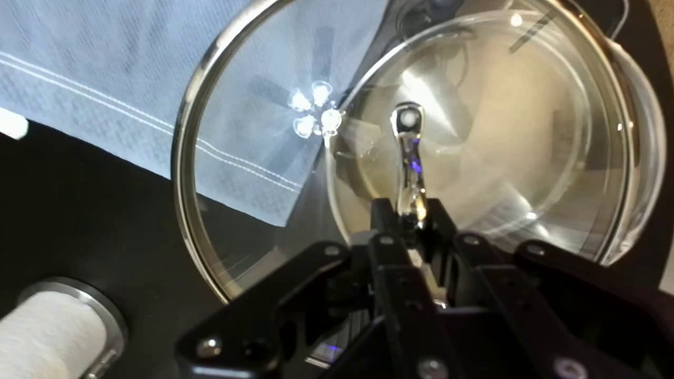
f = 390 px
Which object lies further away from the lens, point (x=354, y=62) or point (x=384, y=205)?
Point (x=354, y=62)
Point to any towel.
(x=105, y=68)
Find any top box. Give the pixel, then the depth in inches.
The camera can't see the top box from here.
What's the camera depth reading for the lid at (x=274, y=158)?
17.1 in
